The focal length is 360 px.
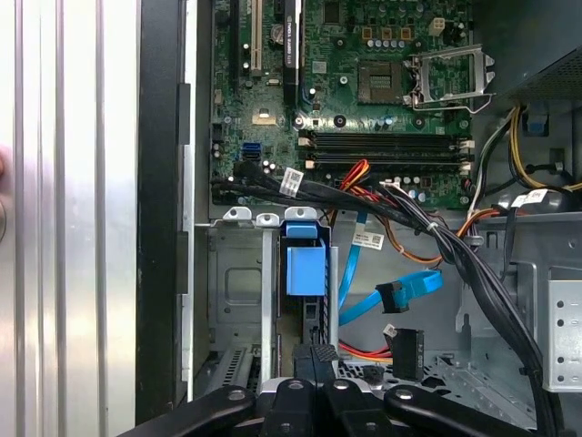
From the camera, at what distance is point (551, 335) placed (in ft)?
0.638

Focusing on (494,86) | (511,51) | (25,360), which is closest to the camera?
(511,51)

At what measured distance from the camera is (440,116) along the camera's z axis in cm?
34.2

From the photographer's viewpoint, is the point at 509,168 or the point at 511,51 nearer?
the point at 511,51

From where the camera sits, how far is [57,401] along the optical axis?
34.9 centimetres

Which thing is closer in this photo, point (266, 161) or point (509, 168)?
point (266, 161)

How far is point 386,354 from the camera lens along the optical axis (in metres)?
0.236

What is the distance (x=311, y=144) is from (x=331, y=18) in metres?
0.127

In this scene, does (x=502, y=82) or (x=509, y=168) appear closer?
(x=502, y=82)

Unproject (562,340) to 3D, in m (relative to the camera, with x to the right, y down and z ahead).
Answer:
(0.149, 0.064, 0.194)

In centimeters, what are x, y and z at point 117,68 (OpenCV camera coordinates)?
(-17.0, -15.3, 35.6)

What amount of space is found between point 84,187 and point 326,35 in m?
0.278

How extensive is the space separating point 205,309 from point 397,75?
0.282 meters

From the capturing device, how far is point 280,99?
13.39 inches

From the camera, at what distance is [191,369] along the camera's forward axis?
0.186 m

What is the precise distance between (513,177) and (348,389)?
290 mm

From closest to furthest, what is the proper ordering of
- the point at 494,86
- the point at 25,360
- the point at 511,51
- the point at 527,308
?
1. the point at 527,308
2. the point at 511,51
3. the point at 494,86
4. the point at 25,360

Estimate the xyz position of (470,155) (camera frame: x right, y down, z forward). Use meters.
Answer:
(0.163, -0.060, 0.323)

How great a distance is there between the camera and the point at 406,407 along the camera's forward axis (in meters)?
0.103

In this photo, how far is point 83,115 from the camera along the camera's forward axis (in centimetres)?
35.4

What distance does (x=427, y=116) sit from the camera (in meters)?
0.342

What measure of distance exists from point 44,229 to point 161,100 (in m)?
0.256

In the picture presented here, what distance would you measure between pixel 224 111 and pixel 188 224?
0.608ft
